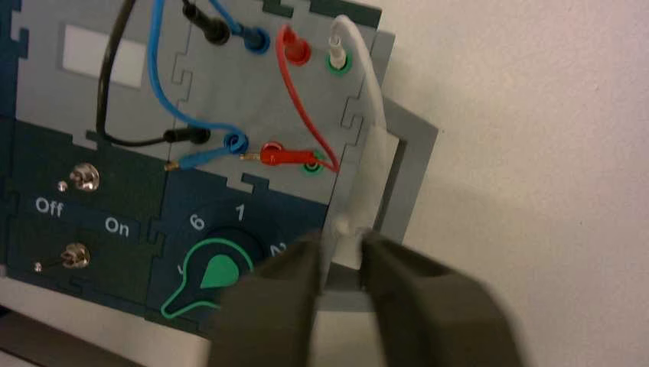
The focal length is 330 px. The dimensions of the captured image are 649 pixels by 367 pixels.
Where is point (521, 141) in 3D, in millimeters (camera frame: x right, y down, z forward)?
(156, -34, 252)

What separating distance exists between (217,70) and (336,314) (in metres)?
0.23

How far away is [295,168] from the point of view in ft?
0.60

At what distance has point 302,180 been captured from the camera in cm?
18.5

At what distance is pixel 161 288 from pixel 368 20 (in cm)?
20.1

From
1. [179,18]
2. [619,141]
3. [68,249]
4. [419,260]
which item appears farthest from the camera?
[619,141]

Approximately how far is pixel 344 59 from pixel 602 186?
23.6cm

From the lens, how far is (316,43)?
172 mm

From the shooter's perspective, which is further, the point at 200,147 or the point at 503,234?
the point at 503,234

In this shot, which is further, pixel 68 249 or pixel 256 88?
pixel 68 249

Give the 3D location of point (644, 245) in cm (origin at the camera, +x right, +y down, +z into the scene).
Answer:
(25.7, 4.8, 25.8)

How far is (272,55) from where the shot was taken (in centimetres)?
17.4

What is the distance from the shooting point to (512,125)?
0.824 feet

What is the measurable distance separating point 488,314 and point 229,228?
0.499ft

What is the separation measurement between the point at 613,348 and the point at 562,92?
8.74 inches

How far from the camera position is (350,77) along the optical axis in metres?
0.17

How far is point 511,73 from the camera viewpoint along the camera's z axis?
244 mm

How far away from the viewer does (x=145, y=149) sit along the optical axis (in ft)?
0.62

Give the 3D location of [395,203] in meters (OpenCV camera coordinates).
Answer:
(0.041, 0.011, 0.184)

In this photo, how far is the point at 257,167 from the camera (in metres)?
0.19

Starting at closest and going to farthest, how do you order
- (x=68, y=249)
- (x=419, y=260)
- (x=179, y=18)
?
(x=419, y=260) → (x=179, y=18) → (x=68, y=249)

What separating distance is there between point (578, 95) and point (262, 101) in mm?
236

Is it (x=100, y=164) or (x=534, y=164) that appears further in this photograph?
(x=534, y=164)
